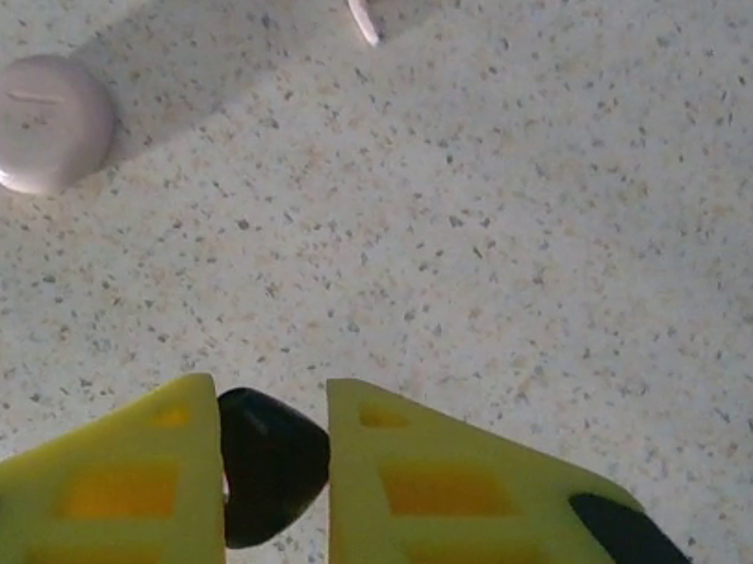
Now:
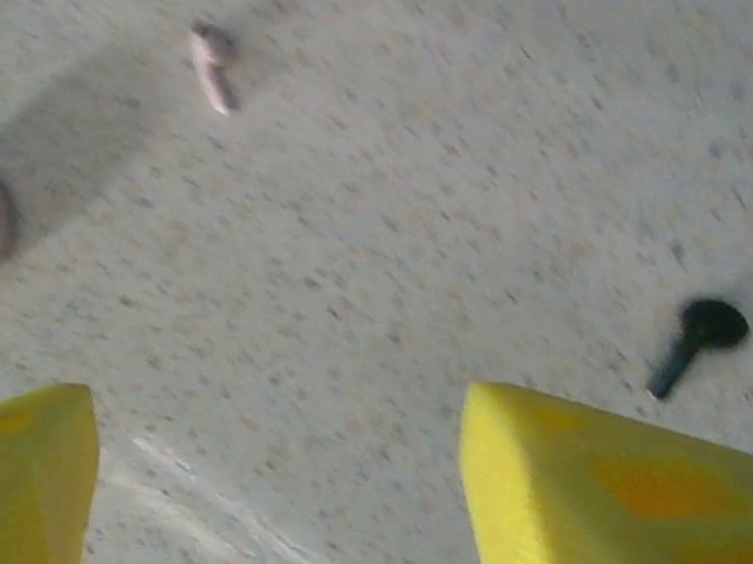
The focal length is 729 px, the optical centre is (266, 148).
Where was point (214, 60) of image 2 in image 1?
out of view
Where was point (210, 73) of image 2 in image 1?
[360, 1]
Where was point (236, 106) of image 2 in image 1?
[383, 39]
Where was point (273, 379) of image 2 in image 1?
[408, 314]
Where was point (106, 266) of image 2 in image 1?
[222, 185]
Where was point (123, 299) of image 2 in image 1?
[239, 221]
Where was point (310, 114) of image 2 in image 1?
[462, 56]
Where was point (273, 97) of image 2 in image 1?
[423, 35]
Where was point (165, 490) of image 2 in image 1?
hidden
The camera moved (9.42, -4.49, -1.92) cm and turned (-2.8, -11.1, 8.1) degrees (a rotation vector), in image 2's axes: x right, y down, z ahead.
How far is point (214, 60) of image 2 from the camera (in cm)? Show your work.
Match in image 1: out of view, so can't triangulate
Depth by eye ≈ 25.9 cm
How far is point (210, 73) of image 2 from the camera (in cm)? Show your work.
Match in image 1: (360, 1)
Lens distortion: small
With the camera's turn undone = (360, 1) rotated by (2.8, 11.1, -8.1) degrees = (485, -66)
Parallax in x = 485 − 210 = 275 px
Pixels from centre = 485 − 266 = 219 px
Depth = (focal length × move right − pixels from centre × move ahead) ÷ parallax = (729 × 9.42 − 219 × (-1.92)) ÷ 275 = (6867.18 − (-420.48)) ÷ 275 = 7287.66 ÷ 275 = 26.5 cm
